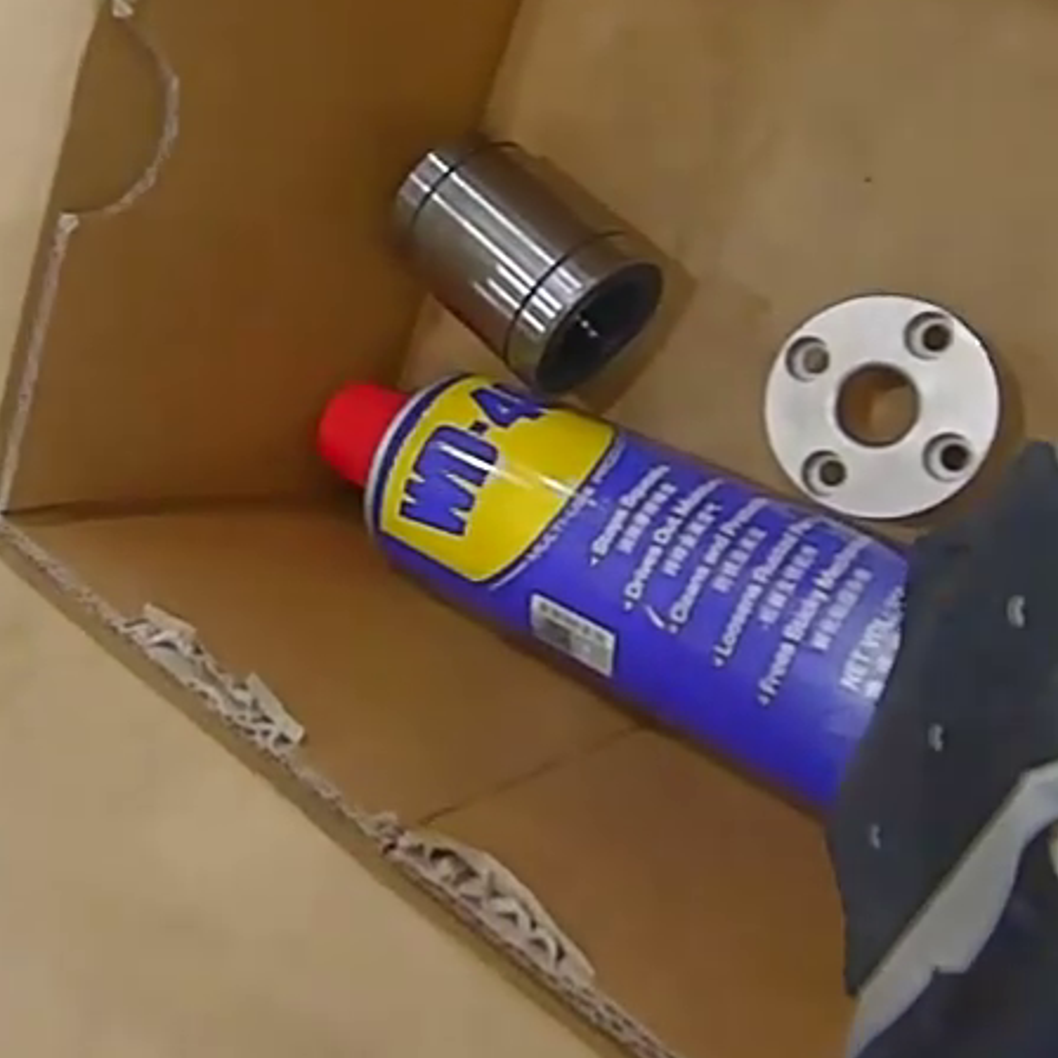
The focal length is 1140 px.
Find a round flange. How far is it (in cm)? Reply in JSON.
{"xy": [870, 345], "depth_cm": 28.1}
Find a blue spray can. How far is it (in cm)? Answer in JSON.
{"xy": [735, 612], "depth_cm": 26.1}
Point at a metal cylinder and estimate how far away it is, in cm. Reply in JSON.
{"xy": [513, 249], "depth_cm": 31.6}
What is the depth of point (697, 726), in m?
0.271
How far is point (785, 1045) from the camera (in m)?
0.188
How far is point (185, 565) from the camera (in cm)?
31.7
